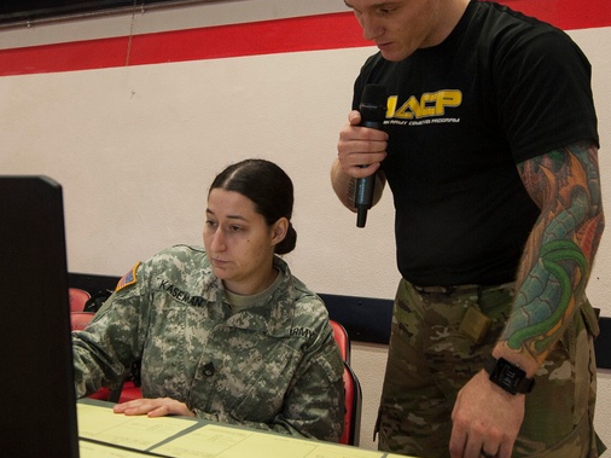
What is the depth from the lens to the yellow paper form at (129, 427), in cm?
92.4
